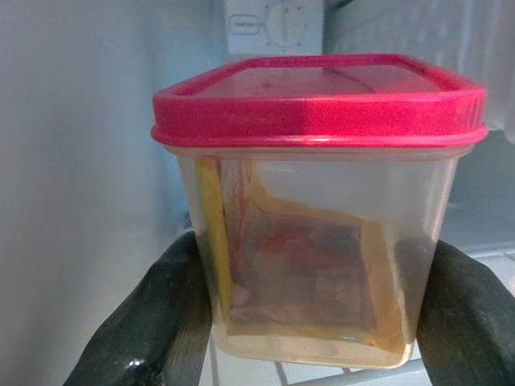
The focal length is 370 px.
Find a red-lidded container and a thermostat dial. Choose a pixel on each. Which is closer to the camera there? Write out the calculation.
Red-lidded container: at (317, 207), depth ≈ 7.4 cm
Thermostat dial: at (292, 17), depth ≈ 34.3 cm
Comparison: 7.4 < 34.3
Answer: red-lidded container
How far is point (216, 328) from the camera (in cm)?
9.5
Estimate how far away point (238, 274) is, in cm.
8.6
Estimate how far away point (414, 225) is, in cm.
7.2
